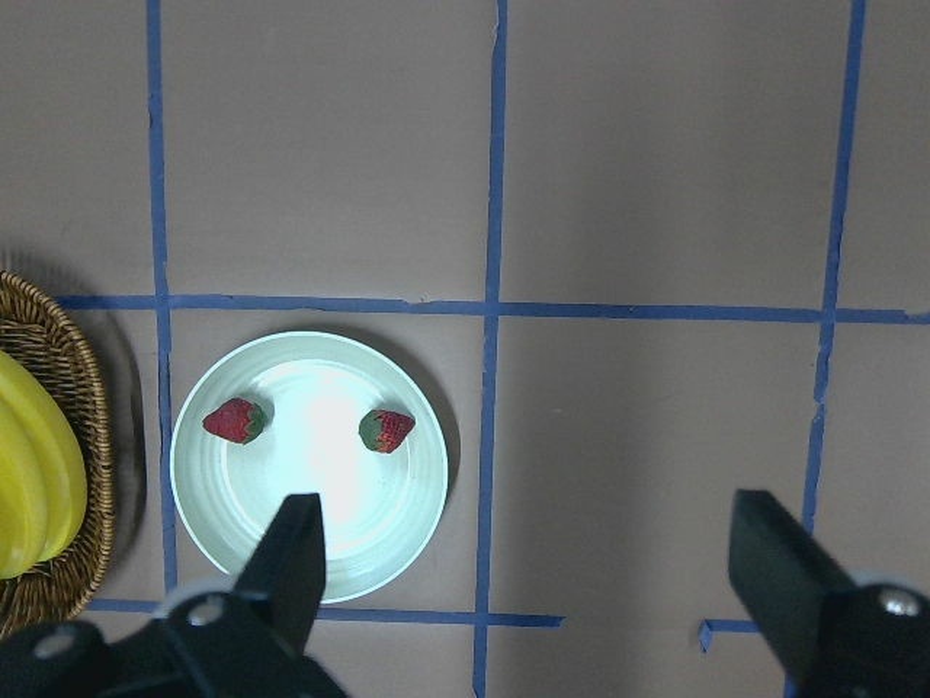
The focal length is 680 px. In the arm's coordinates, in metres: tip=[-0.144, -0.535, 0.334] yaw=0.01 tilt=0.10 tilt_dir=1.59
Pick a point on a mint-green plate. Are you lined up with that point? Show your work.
Mint-green plate: pixel (317, 381)
Going straight down, the gripper lands at: (504, 352)
Gap right in the image ≈ -0.134 m
Gap up in the image ≈ -0.020 m
Image right, in the arm's axes = (cos(yaw), sin(yaw)) = (cos(0.01), sin(0.01)) = (1.000, 0.010)
Image up, in the arm's axes = (-sin(yaw), cos(yaw)) = (-0.010, 1.000)
Move = gap right * image right + gap up * image up = -0.134 * (1.000, 0.010) + (-0.020) * (-0.010, 1.000) = (-0.134, -0.021) m
New position = tip + move = (-0.144, -0.535) + (-0.134, -0.021) = (-0.278, -0.556) m
Length of the move = sqrt((-0.134)^2 + (-0.021)^2) = 0.136 m
Lined up (within 0.02 m)? 0.136 >= 0.02, so no
